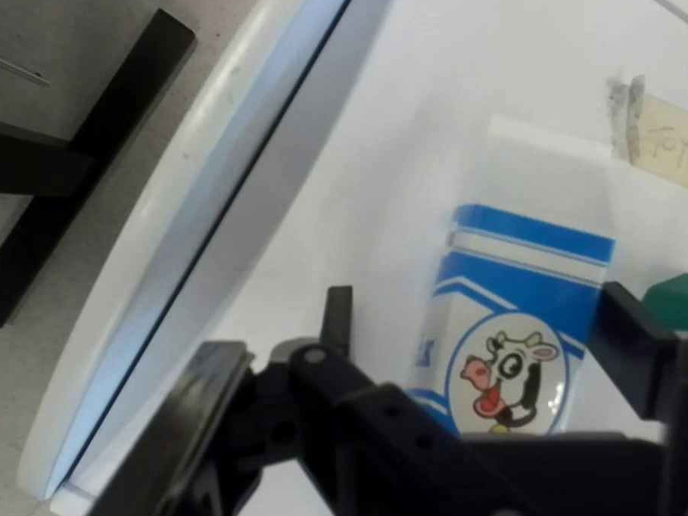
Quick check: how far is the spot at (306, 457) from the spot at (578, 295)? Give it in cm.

around 8.4 cm

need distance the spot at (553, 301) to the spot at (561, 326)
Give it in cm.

around 0.7 cm

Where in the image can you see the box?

(522, 265)

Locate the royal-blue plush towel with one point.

not in frame

